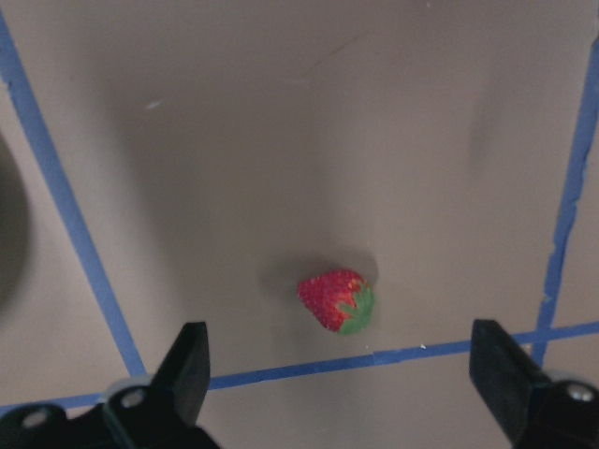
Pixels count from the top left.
<question>Checking: how far is the spot at (385, 41) from my camera right now? Round it.</question>
<answer>Roughly 17 cm.</answer>
<question>Checking: how far is the spot at (72, 58) from my camera right now? Round it.</question>
<answer>Roughly 17 cm.</answer>
<question>Checking: how far is the spot at (579, 367) from my camera right now? Round it.</question>
<answer>Roughly 28 cm.</answer>
